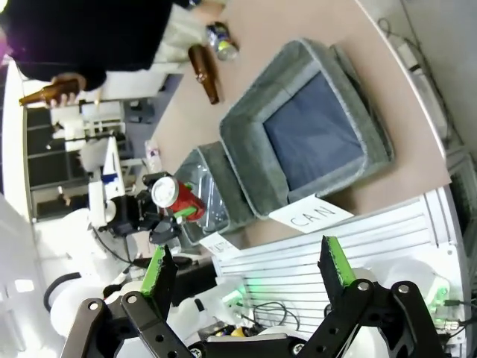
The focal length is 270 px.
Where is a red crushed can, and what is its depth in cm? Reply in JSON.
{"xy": [169, 193], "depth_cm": 43.4}
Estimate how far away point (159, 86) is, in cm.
315.4
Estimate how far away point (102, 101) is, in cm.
288.4
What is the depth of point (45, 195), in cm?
467.8
